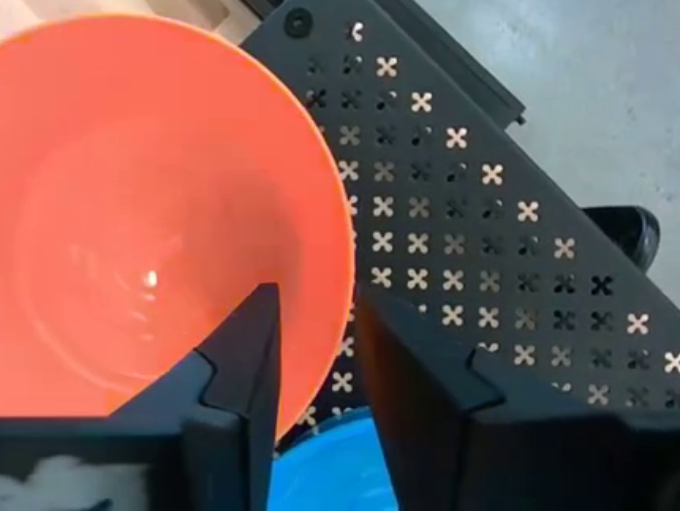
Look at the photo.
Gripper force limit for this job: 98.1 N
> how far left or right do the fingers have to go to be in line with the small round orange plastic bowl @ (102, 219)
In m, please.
left by 0.065
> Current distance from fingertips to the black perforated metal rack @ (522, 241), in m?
0.084
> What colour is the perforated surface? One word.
Black
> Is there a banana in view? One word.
No
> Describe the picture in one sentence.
Dark gripper fingers reach over the rim of an orange bowl, next to a black surface with cross-shaped holes and part of a blue object.
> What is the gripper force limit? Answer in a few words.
98.1 N
